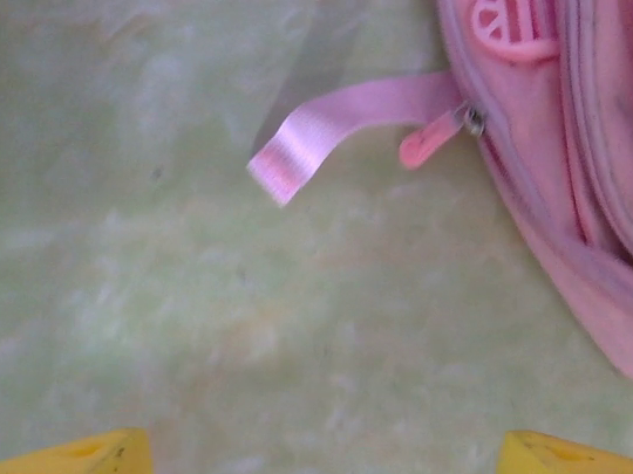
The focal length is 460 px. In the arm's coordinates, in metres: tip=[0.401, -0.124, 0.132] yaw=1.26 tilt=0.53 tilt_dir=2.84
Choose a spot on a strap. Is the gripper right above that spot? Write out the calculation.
Strap: pixel (329, 123)
Where the gripper would land: (325, 349)
Gap right in the picture ≈ 0.001 m
Gap up in the picture ≈ 0.097 m
Picture right, in the arm's axes = (cos(yaw), sin(yaw)) = (cos(1.26), sin(1.26)) = (0.306, 0.952)
Picture up, in the arm's axes = (-sin(yaw), cos(yaw)) = (-0.952, 0.306)
Move = gap right × picture right + gap up × picture up = 0.001 × (0.306, 0.952) + 0.097 × (-0.952, 0.306) = (-0.092, 0.031) m
New position = tip + move = (0.401, -0.124) + (-0.092, 0.031) = (0.309, -0.093) m
Distance to move = √((-0.092)² + 0.031²) = 0.097 m
Lined up (within 0.02 m)? 0.097 ≥ 0.02, so no
